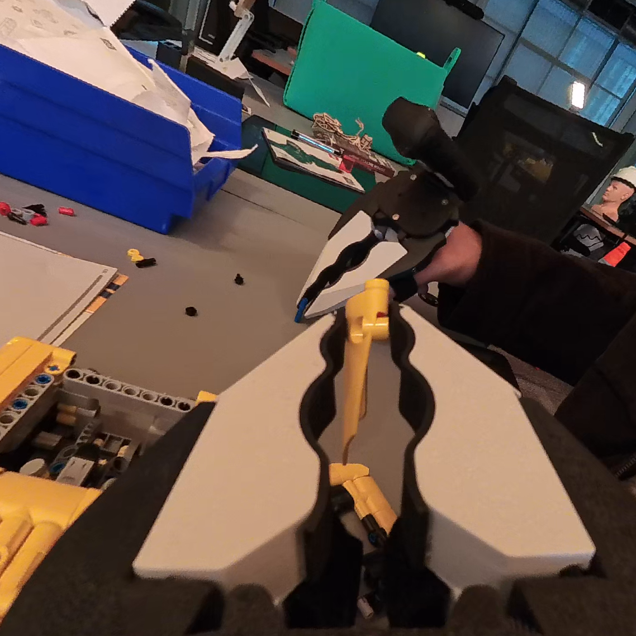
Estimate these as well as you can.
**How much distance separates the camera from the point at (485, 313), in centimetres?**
41.6

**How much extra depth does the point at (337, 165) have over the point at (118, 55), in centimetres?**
49.0

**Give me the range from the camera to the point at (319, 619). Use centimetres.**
19.5

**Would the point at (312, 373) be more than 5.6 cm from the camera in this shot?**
Yes

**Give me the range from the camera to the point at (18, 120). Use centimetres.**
40.1

